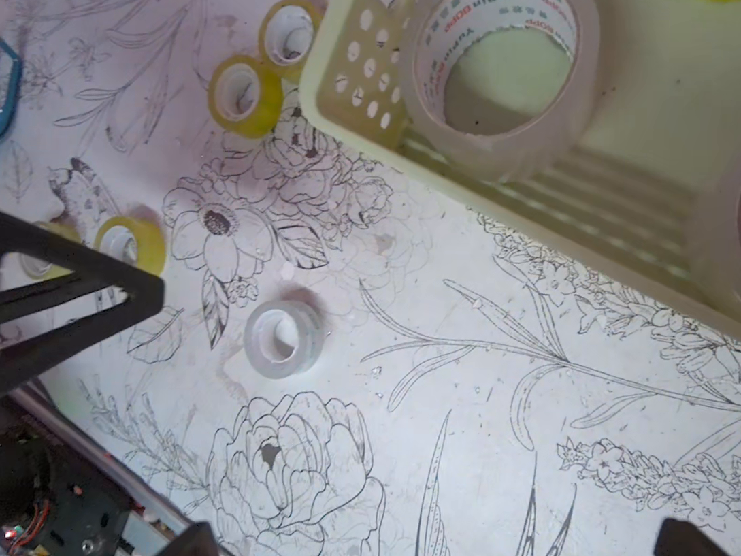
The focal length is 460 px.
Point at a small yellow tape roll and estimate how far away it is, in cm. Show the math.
Location: (244, 91)
Opposite edges: (210, 82), (281, 109)
Apparent size = √((281 - 210)² + (109 - 82)²) = 76 px
True size ≈ 5.0 cm
Depth = focal length · true size / apparent size = 460 · 5.0 / 76 = 30.3 cm
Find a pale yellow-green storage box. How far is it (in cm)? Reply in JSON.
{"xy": [703, 66], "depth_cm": 23.5}
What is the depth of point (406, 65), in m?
0.232
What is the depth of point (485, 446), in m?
0.267
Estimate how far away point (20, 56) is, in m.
0.382
